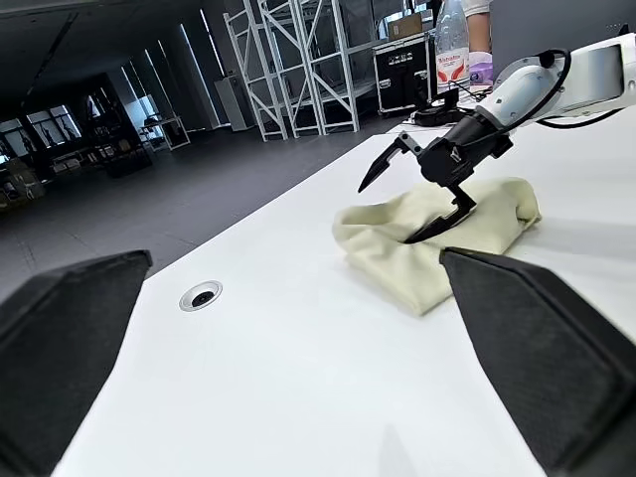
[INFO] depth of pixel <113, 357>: 78 mm
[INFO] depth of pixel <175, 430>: 257 mm
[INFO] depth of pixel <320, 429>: 226 mm
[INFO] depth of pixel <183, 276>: 510 mm
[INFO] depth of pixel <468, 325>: 84 mm
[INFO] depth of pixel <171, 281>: 506 mm
